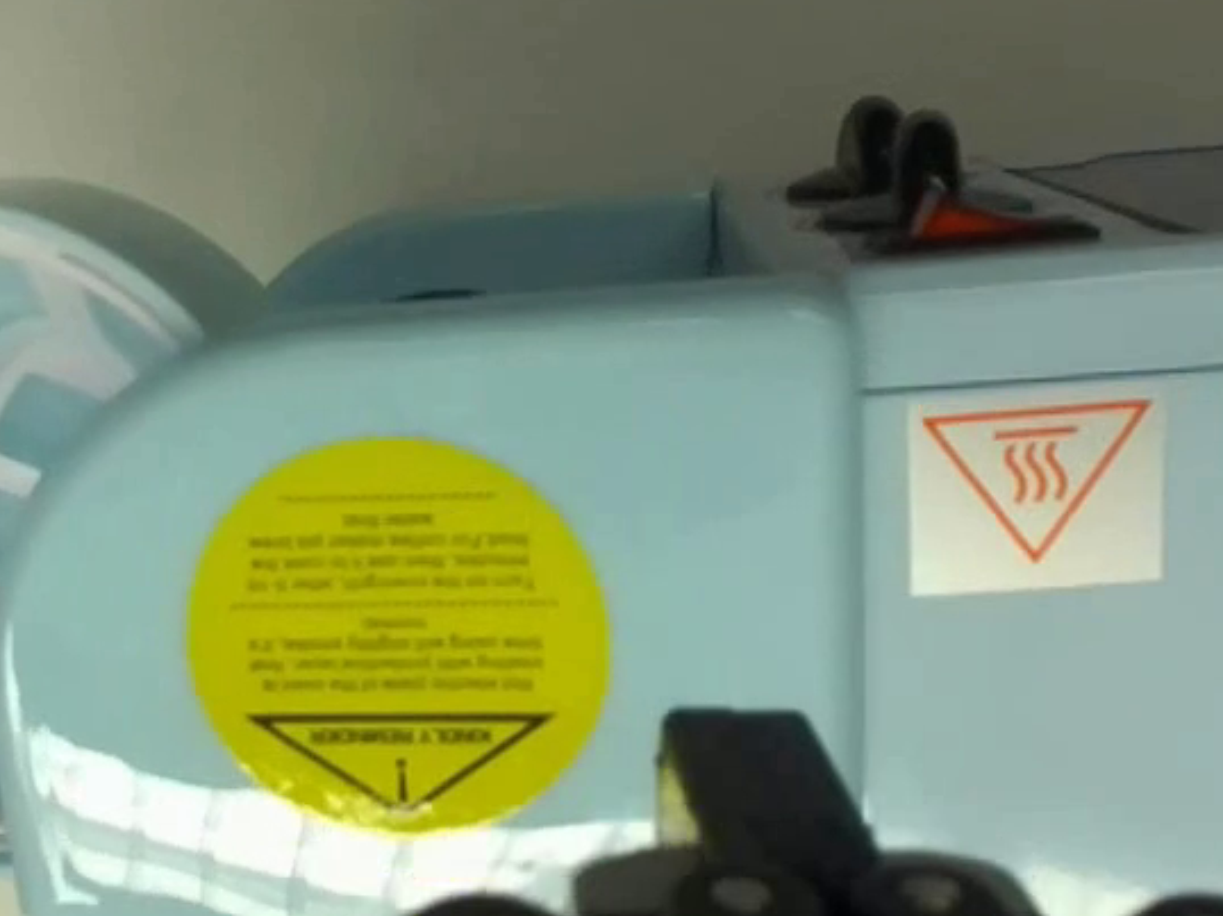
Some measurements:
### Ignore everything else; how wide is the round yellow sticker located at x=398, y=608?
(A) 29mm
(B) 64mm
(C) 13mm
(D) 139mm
B

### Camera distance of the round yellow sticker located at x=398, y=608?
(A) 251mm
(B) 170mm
A

